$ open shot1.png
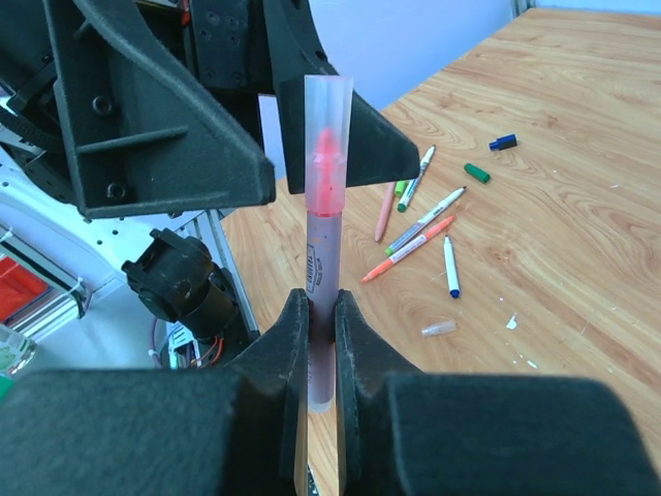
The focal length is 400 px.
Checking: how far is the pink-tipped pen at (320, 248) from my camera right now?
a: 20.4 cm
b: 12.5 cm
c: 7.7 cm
b
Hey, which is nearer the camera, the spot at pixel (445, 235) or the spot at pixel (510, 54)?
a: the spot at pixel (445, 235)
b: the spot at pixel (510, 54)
a
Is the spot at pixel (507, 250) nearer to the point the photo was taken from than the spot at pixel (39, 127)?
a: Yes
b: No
b
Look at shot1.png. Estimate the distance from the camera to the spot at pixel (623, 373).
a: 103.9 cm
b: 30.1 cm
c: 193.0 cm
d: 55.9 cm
b
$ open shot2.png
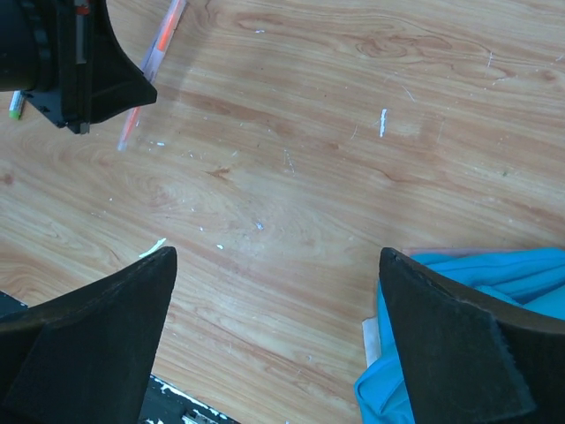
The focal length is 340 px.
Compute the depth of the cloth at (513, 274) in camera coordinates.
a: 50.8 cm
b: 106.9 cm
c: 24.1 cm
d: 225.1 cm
c
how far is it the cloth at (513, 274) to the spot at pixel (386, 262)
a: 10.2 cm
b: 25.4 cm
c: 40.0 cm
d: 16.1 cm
d
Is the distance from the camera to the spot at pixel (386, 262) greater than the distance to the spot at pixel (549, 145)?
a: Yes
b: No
b
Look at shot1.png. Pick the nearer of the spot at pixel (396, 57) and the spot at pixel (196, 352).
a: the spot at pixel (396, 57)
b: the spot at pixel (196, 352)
b
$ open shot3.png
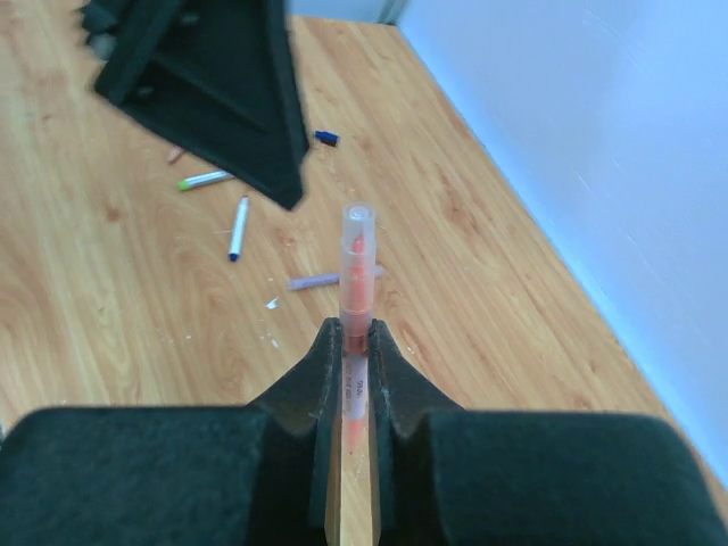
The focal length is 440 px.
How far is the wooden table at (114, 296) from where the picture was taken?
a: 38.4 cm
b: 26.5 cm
a
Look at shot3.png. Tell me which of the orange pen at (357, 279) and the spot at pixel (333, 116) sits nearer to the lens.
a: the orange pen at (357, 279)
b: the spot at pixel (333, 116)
a
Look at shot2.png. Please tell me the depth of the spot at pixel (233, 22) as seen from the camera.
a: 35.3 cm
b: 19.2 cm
a
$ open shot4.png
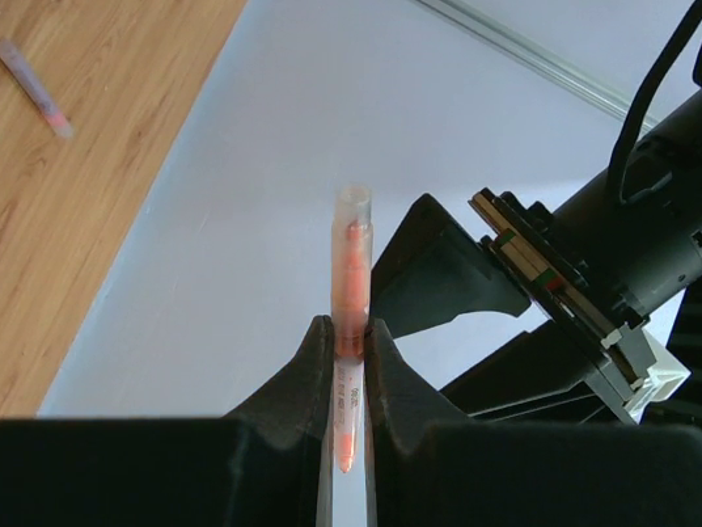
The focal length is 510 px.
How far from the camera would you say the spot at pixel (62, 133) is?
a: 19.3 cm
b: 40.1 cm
b
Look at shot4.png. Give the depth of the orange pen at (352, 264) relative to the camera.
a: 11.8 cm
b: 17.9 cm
a
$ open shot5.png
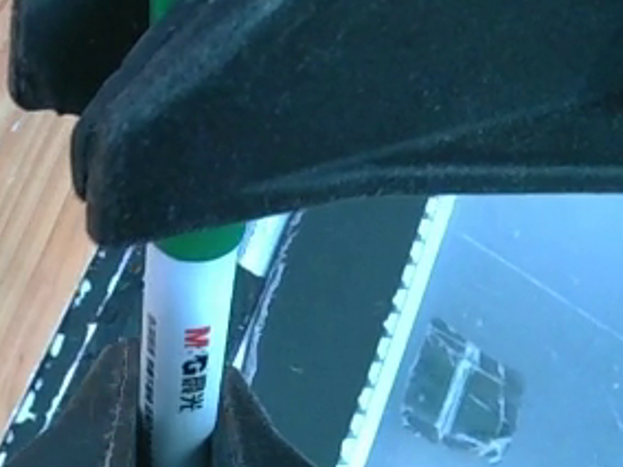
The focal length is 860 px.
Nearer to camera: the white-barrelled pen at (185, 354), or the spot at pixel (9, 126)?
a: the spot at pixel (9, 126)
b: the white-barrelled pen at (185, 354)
b
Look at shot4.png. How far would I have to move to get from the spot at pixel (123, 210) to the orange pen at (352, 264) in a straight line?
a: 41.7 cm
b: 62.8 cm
b
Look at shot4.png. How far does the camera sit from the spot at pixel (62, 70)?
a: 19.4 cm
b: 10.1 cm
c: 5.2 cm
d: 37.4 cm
d
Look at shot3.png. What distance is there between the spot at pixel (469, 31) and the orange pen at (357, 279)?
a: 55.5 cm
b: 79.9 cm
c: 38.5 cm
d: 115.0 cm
b
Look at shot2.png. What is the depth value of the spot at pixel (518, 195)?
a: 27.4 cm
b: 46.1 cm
a
